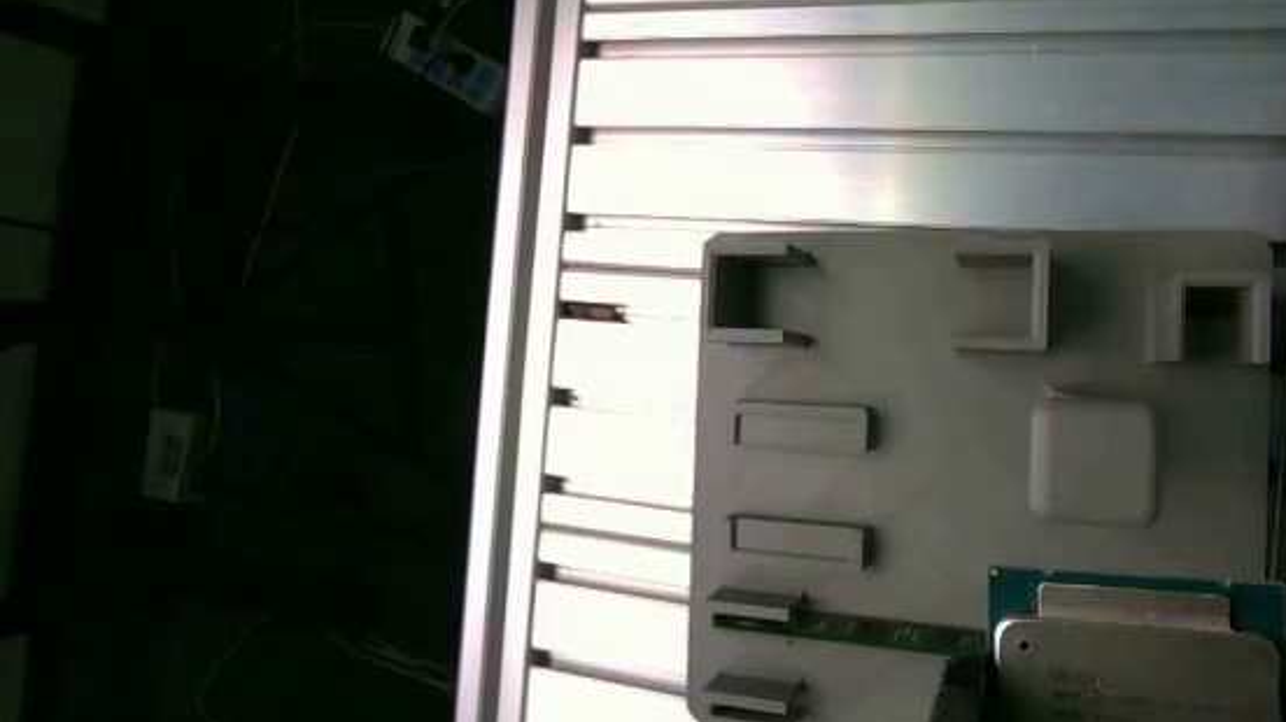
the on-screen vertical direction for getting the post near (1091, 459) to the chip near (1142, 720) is down
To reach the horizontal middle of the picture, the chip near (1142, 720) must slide left.
